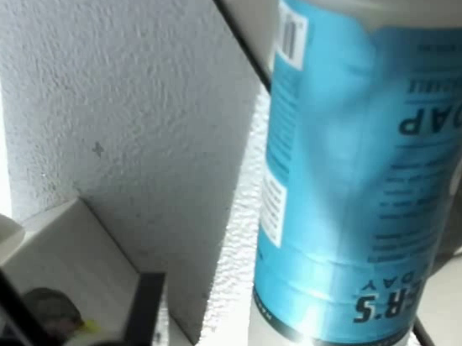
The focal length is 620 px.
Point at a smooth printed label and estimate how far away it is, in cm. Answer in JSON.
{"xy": [378, 92], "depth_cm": 15.3}
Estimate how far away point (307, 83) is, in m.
0.163
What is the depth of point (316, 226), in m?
0.184
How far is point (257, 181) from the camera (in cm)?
26.3
